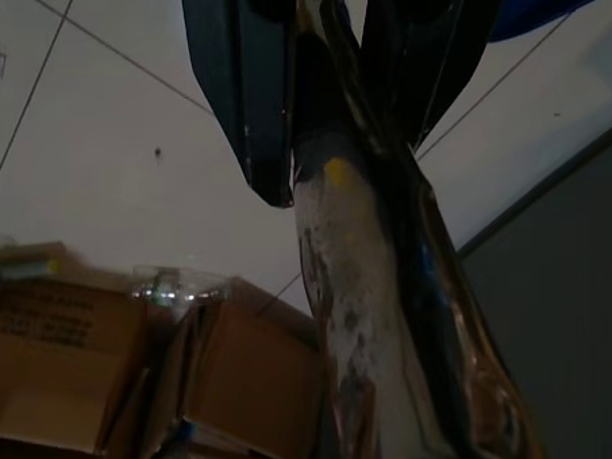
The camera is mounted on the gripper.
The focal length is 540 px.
Please determine how far apart point [127, 42] and point [165, 103] are. Measure in inches. Round it. Just the number. -> 4
Please determine how far apart point [200, 269] and point [174, 176] are. Measure in inches. Round it. Just the number. -> 8
Please determine how far apart point [497, 110] and point [481, 205] are. Measure in inches. Round it. Just the number. -> 7
Compute the depth of point [497, 110] in camera coordinates. Measure in inches. Round it. Just the number. -> 34
Depth of point [481, 205] from the viewer, in inches? Round it. Just the number. -> 38
distance from camera to point [127, 42], in inches? Round it. Just the number. -> 31
